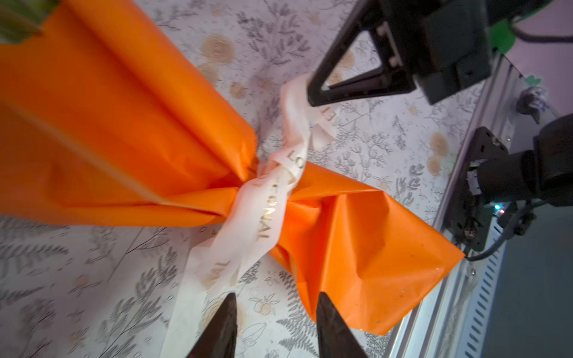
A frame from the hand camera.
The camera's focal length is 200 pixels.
**Question:** Find the depth of point (391, 137).
Options: 2.6in | 5.6in | 1.2in | 11.7in
**Answer:** 11.7in

**Question:** Distance from point (99, 333) to point (404, 115)?
Options: 17.3in | 27.5in
**Answer:** 17.3in

**Question:** What is the depth value of point (511, 43)?
Options: 15.9in | 31.5in
**Answer:** 15.9in

**Question:** Taking 20in as the threshold, is point (187, 43) beyond it from the camera?
Options: No | Yes
**Answer:** No

**Question:** Under 30in from the camera, point (400, 137)?
Options: Yes | No
**Answer:** Yes

**Question:** Determine the distance from point (400, 137) to point (224, 58).
Options: 10.6in | 20.9in
**Answer:** 10.6in

**Question:** ok so point (224, 58) and point (404, 115), which one is further away from the camera in this shot
Options: point (404, 115) | point (224, 58)
**Answer:** point (404, 115)

**Question:** Camera-to-point (99, 333) range?
Options: 3.6in | 6.7in | 12.5in | 23.4in
**Answer:** 6.7in

